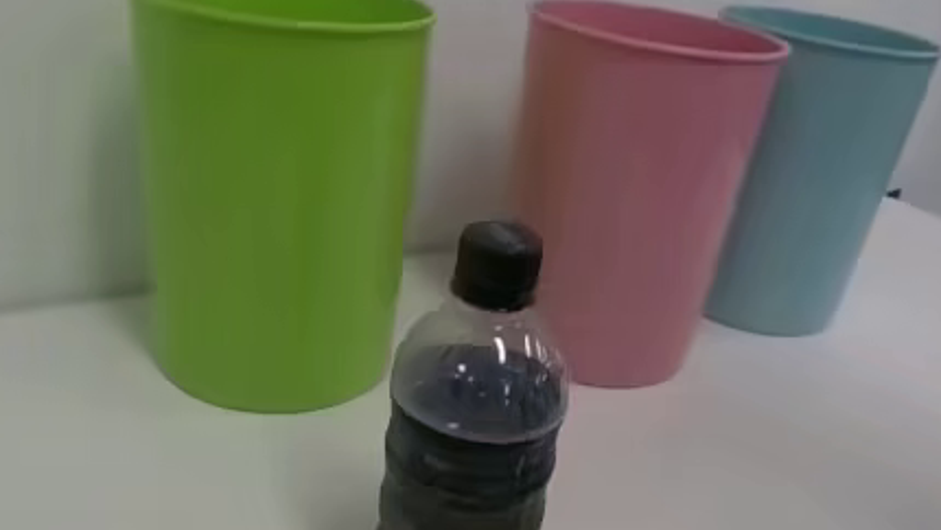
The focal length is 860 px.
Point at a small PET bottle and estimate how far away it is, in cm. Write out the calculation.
Location: (467, 443)
Opposite edges: (387, 433), (557, 450)
Size in pixels = sqrt((557 - 387)**2 + (450 - 433)**2) = 171 px
Physical size ~ 6.5 cm
Depth = focal length * physical size / size in pixels = 860 * 6.5 / 171 = 32.7 cm
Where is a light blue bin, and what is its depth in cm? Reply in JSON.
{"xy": [819, 167], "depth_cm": 60.6}
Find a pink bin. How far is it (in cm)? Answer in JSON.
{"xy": [640, 187], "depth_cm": 50.6}
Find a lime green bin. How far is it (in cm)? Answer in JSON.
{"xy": [283, 182], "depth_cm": 43.5}
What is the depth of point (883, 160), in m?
0.616
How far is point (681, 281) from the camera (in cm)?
55.0
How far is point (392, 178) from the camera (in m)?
0.470
